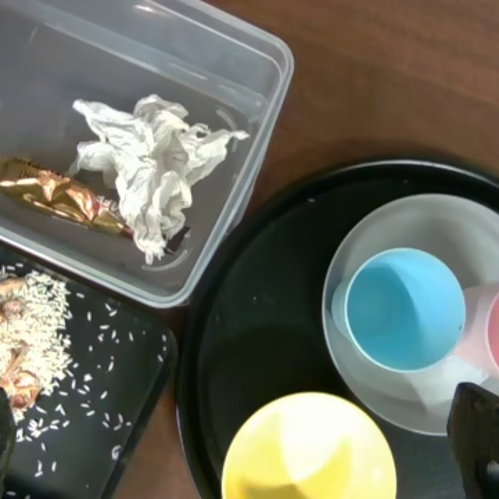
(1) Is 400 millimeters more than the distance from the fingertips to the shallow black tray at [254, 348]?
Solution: yes
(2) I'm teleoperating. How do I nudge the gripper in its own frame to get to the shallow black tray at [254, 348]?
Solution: The TCP reaches the shallow black tray at [254, 348] after a tool-frame translation of 15 millimeters to the right, 157 millimeters down and 219 millimeters forward.
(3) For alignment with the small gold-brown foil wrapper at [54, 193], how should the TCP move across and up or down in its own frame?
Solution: Move the gripper 136 millimeters to the left and 38 millimeters down.
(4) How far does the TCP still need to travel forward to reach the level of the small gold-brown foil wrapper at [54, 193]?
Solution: About 252 millimeters along the axis.
